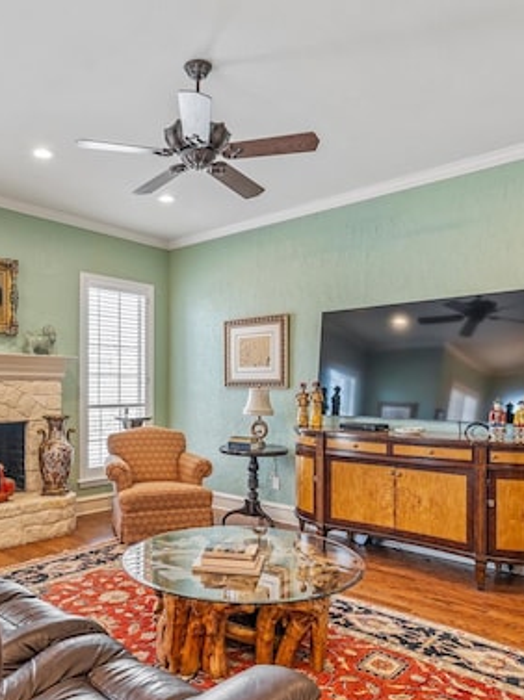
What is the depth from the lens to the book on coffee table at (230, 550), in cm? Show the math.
Edge pixels: (202, 552), (258, 551)
True size across the view ≈ 25.5 cm
Size in pixels = √((258 - 202)² + (552 - 551)²) = 56 px
Focal length ≈ 550 px
Distance from the camera = focal length × true size / size in pixels = 550 × 25.5 / 56 = 250.4 cm
